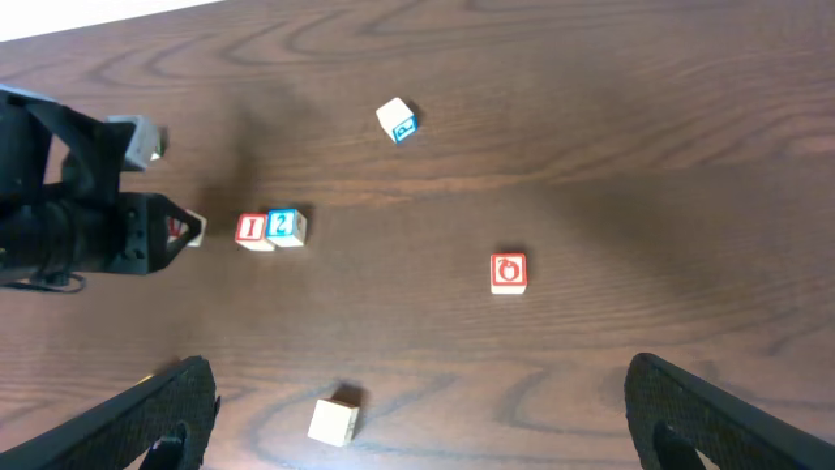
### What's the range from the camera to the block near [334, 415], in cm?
About 35.6 cm.

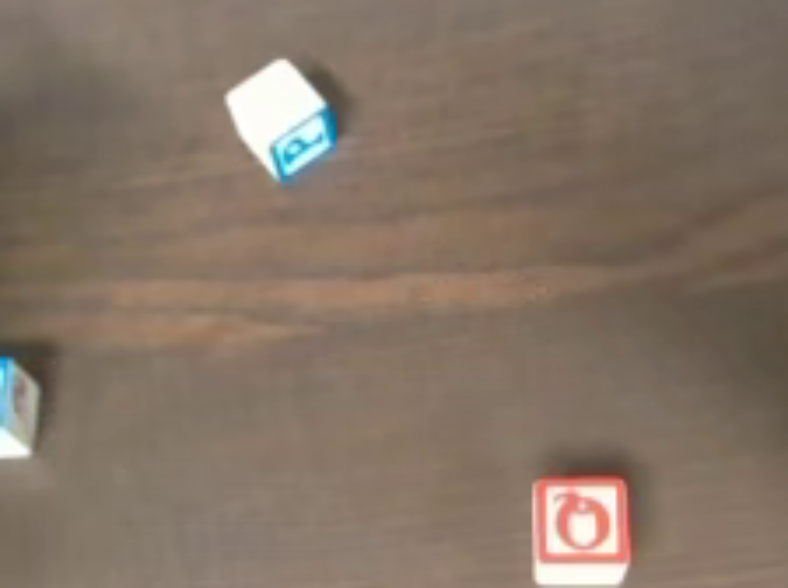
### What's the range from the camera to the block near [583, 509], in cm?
About 37.7 cm.

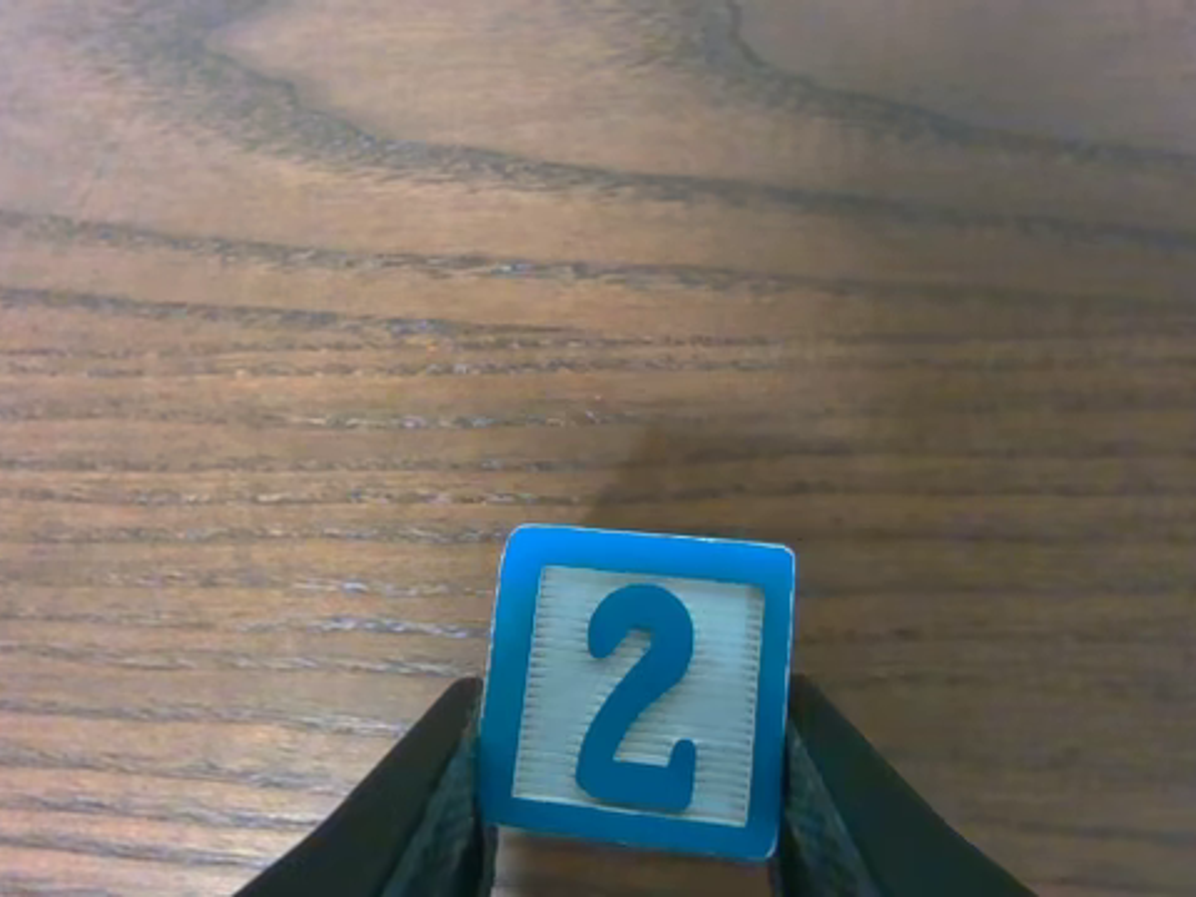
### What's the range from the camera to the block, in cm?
About 8.2 cm.

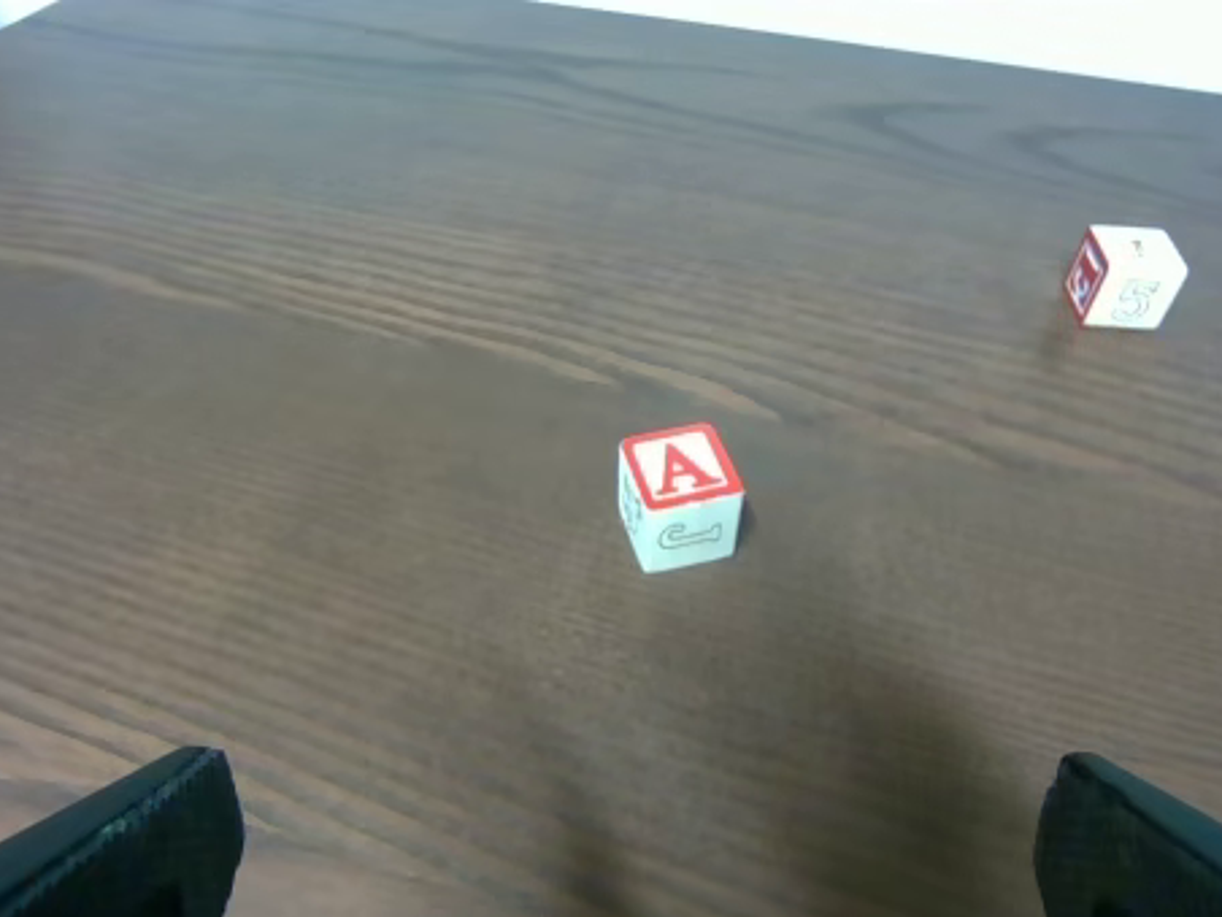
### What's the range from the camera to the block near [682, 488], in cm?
About 25.2 cm.

